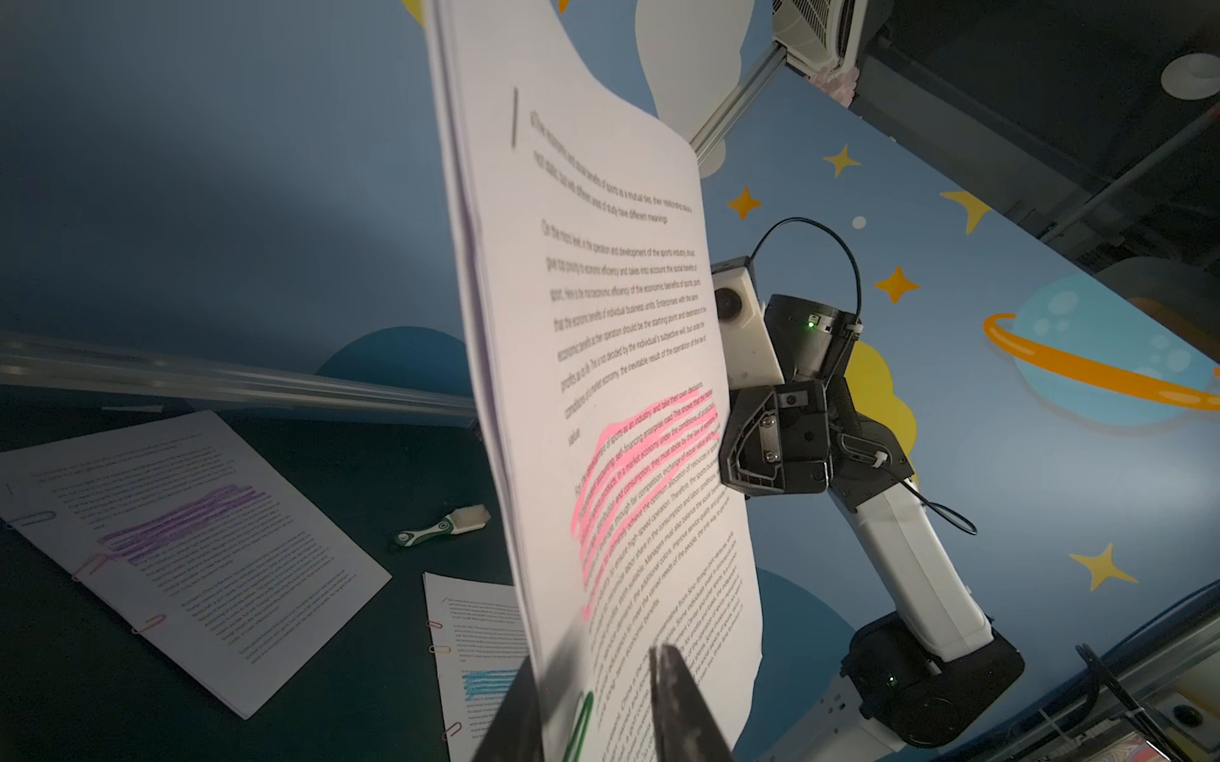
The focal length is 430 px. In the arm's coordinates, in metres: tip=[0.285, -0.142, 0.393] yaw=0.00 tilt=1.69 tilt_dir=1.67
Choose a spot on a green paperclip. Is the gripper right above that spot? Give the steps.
Green paperclip: at (579, 722)
Going straight down, the gripper lands at: (580, 679)
Gap right in the picture ≈ 0.008 m
Gap up in the picture ≈ 0.000 m
Picture right, in the arm's axes = (cos(yaw), sin(yaw)) = (cos(0.00), sin(0.00)) = (1.000, 0.000)
Picture up, in the arm's axes = (-sin(yaw), cos(yaw)) = (0.000, 1.000)
Move = gap right × picture right + gap up × picture up = 0.008 × (1.000, 0.000) + 0.000 × (0.000, 1.000) = (0.008, 0.000) m
New position = tip + move = (0.285, -0.142) + (0.008, 0.000) = (0.293, -0.142) m
Length of the move = √(0.008² + 0.000²) = 0.008 m
Lined up (within 0.02 m)? 0.008 < 0.02, so yes
